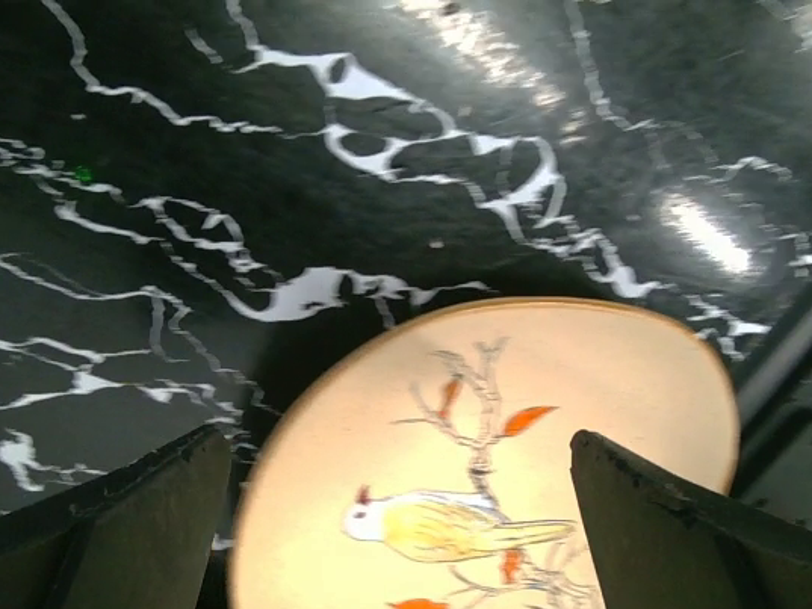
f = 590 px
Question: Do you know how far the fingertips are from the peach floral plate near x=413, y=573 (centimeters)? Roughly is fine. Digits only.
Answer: 11

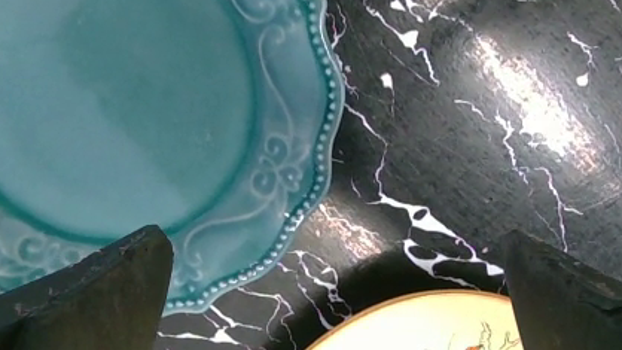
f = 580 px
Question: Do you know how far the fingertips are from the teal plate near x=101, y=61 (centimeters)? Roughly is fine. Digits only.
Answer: 16

